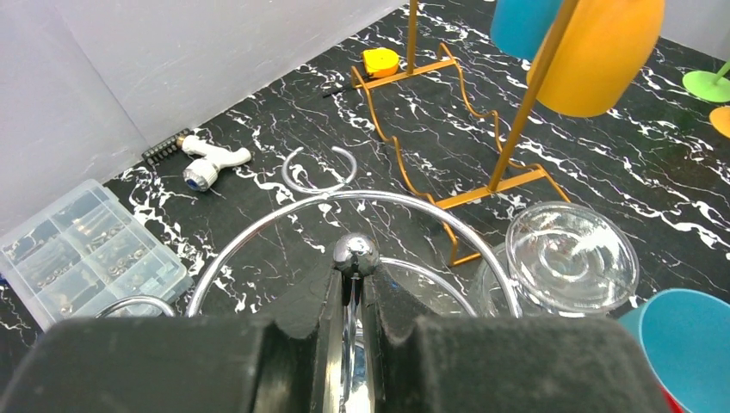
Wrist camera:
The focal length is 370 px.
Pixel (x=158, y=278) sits 40.1 cm from the camera.
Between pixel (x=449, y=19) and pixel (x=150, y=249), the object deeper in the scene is pixel (x=449, y=19).
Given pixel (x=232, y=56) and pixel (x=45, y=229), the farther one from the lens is pixel (x=232, y=56).
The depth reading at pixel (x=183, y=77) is 51.8 cm.
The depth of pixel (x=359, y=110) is 58.8 cm.
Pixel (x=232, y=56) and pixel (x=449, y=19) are 42.6 cm apart.
